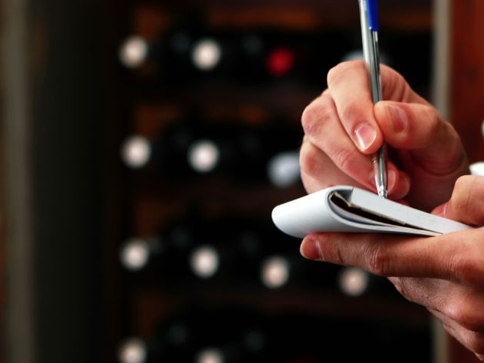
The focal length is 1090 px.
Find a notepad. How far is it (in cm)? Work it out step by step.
Location: (356, 216)
Endpoints: (273, 211), (470, 227)
Apparent span = √((470 - 273)² + (227 - 211)²) = 198 px
Physical span ≈ 9.2 cm
Distance from the camera = focal length · physical span / apparent span = 1090 · 9.2 / 198 = 50.6 cm
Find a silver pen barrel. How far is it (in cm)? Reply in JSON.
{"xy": [374, 89], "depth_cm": 57.0}
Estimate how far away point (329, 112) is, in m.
0.57
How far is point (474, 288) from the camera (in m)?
0.51
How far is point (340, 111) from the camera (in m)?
0.56
